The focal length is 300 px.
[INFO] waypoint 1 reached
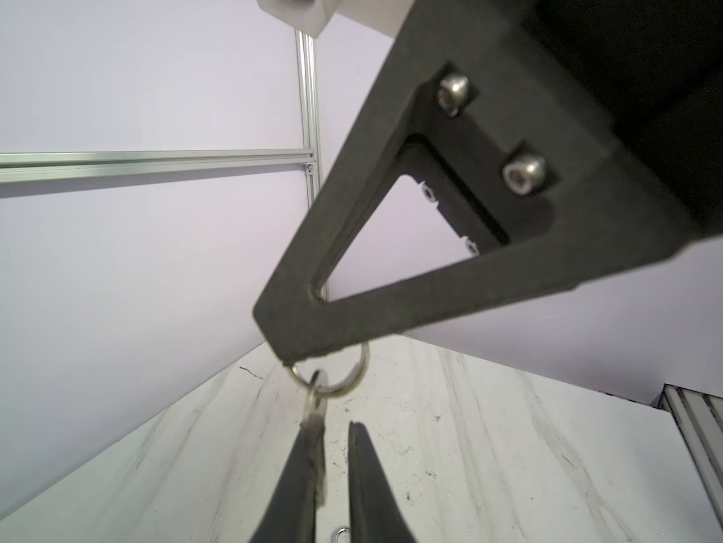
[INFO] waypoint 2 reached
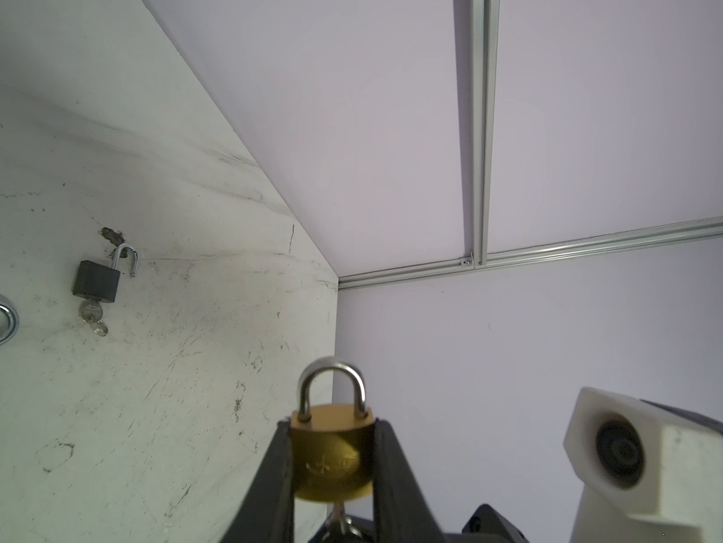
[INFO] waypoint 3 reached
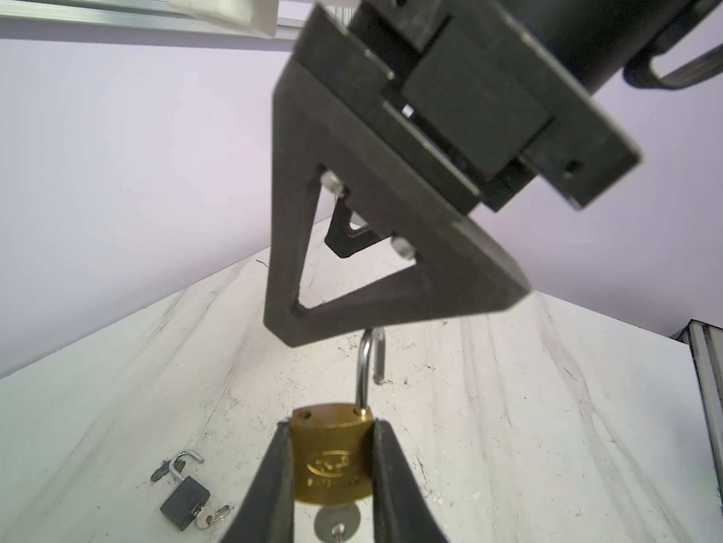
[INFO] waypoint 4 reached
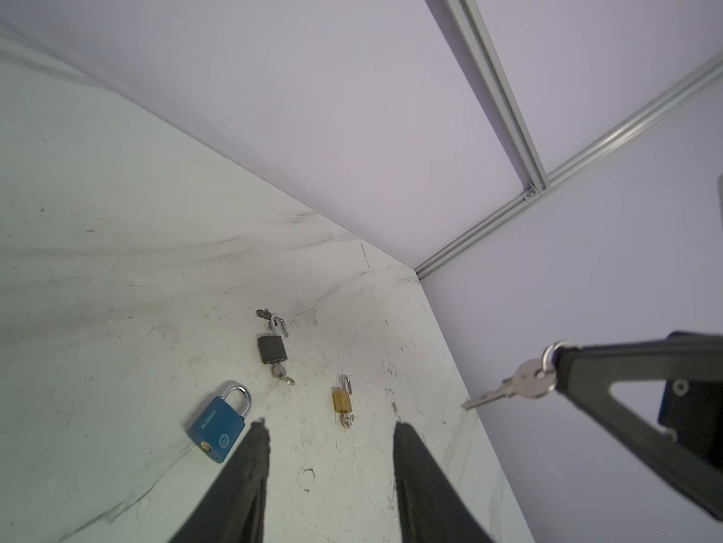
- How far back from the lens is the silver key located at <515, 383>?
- 0.139 metres
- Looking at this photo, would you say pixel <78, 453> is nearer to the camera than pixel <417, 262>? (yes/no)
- yes
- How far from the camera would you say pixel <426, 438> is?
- 0.517 metres
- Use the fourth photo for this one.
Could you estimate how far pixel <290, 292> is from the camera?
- 0.440 metres
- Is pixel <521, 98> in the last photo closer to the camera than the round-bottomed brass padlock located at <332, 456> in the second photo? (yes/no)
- no
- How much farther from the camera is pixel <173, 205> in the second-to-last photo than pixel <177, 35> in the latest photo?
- 0.119 metres
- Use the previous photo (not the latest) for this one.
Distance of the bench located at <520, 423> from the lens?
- 0.376 metres
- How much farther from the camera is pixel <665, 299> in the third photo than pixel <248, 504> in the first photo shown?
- 0.193 metres
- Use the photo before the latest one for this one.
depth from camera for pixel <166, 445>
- 0.317 metres
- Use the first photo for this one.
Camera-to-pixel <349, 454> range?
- 0.083 metres
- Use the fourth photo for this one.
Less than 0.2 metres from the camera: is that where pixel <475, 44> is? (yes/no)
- no
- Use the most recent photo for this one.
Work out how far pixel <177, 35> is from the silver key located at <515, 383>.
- 0.514 metres
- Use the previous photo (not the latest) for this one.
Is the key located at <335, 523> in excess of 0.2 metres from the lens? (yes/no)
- no
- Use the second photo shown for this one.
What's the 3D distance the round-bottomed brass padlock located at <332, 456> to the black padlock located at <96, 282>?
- 0.283 metres
